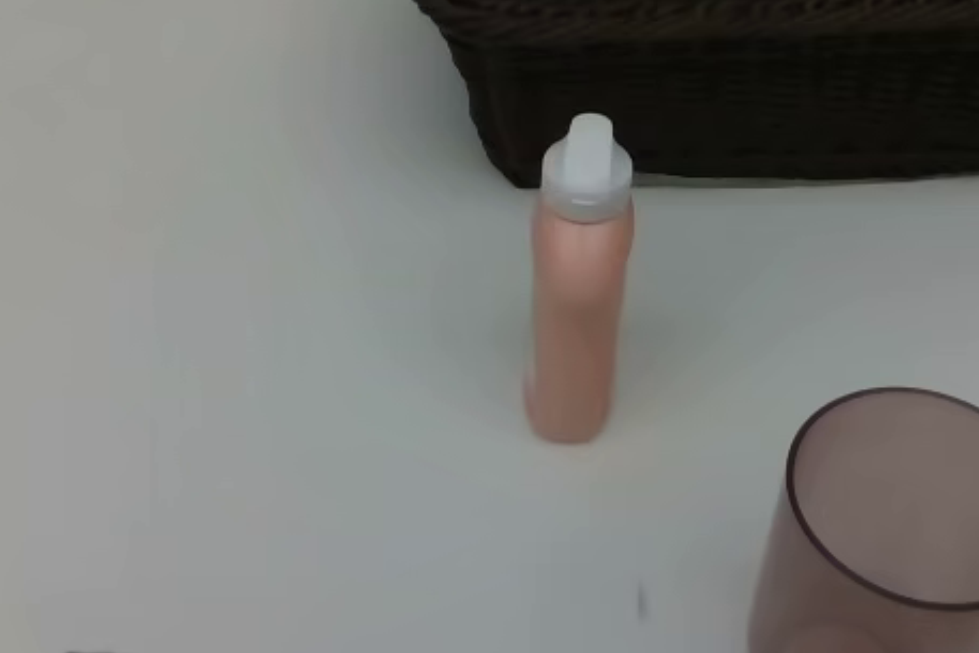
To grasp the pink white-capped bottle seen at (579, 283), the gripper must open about 1.2 in.
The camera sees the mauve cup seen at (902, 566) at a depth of 15.8 in.
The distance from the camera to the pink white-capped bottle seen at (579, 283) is 16.1 in.
